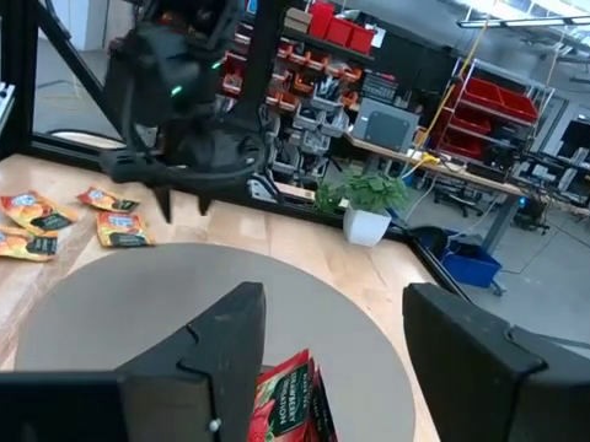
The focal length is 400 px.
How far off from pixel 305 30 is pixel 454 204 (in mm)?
2607

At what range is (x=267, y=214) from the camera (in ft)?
2.405

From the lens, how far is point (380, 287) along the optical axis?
1.999 feet

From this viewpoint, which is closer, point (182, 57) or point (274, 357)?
point (182, 57)

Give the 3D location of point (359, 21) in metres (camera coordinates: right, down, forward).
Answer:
(0.348, -1.079, 2.132)

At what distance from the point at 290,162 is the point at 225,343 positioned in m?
2.312

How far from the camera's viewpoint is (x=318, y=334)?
0.459 meters

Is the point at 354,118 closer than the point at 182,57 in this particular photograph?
No

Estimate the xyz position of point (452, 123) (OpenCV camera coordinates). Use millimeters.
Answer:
(1527, -944, 3817)

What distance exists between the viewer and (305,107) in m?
2.224

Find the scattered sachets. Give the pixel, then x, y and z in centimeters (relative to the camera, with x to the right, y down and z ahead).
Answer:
(53,221), at (-30.3, 0.1, 49.3)

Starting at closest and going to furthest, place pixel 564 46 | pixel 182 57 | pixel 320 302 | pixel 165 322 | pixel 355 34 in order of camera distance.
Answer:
pixel 182 57, pixel 165 322, pixel 320 302, pixel 355 34, pixel 564 46

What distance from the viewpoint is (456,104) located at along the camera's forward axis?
148.20 inches

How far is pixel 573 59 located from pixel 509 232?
2113 mm

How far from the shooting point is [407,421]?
0.377 meters

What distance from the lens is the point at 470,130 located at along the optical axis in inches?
148.38

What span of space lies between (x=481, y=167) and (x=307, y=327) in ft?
8.620

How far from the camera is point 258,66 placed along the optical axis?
2.016 ft
